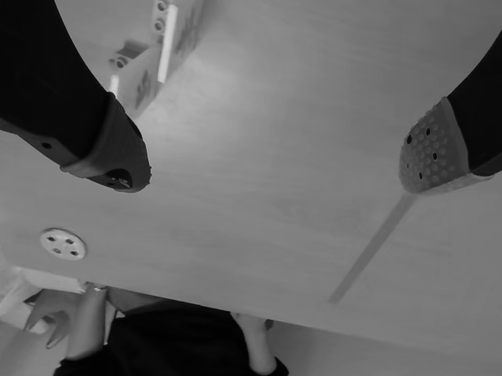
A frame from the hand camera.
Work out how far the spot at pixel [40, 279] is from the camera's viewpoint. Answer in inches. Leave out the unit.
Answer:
53.5
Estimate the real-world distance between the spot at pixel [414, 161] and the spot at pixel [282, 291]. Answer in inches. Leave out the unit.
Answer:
19.0
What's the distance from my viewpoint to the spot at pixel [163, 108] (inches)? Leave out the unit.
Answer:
13.7
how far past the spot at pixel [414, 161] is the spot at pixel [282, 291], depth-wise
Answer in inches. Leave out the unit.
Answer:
17.5
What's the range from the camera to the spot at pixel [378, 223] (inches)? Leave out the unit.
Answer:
16.8
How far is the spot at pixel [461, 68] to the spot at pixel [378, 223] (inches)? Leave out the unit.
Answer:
8.4
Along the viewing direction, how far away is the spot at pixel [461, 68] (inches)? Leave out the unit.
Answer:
11.5
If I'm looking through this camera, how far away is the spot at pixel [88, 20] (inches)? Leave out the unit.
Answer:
11.7
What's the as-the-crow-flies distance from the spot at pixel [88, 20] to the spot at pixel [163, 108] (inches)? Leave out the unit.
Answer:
4.3
